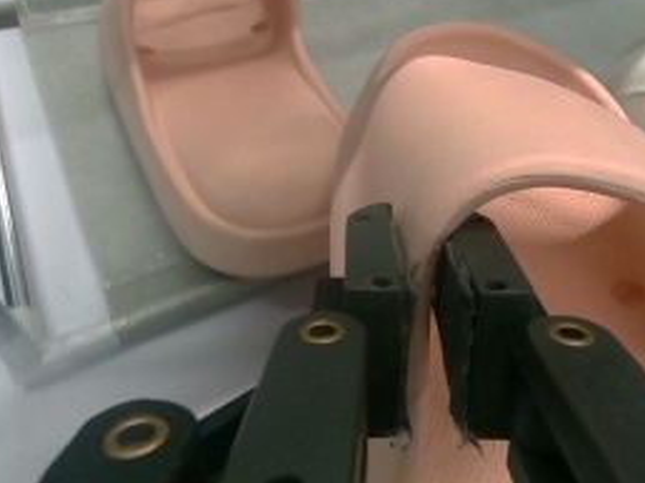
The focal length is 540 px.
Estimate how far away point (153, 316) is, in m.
0.206
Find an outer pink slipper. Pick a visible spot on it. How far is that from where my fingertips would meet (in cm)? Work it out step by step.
Where the fingertips would meet: at (404, 242), depth ≈ 10.8 cm
Outer pink slipper: at (231, 113), depth ≈ 23.8 cm
Forward = object depth - fingertip depth = 23.8 - 10.8 = 13.0 cm
Right of the fingertips ≈ -7.0 cm
Down from the fingertips ≈ -6.2 cm
Total distance = sqrt(forward^2 + right^2 + down^2) = sqrt(13.0^2 + (-7.0)^2 + (-6.2)^2) = 16.0 cm
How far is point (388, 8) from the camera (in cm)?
36.2
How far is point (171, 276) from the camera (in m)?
0.219
